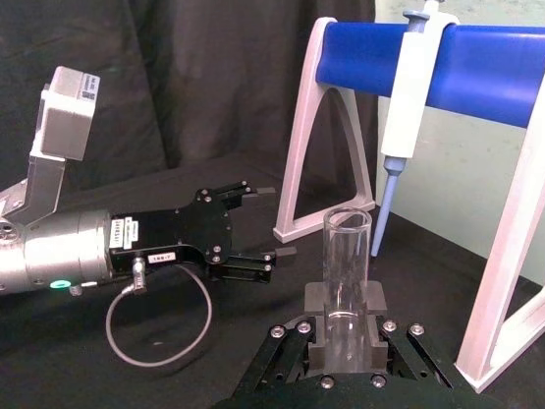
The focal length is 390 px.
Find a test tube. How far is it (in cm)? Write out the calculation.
Pixel: (356, 229)
Endpoints: (325, 289), (365, 290)
Span in the image = sqrt((365 - 325)^2 + (290 - 289)^2) = 40 px
Real span ≈ 1.5 cm
Depth = focal length * real span / span in the image = 390 * 1.5 / 40 = 14.6 cm
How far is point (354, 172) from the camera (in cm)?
57.0
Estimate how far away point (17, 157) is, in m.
0.603
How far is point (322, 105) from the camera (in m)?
0.902
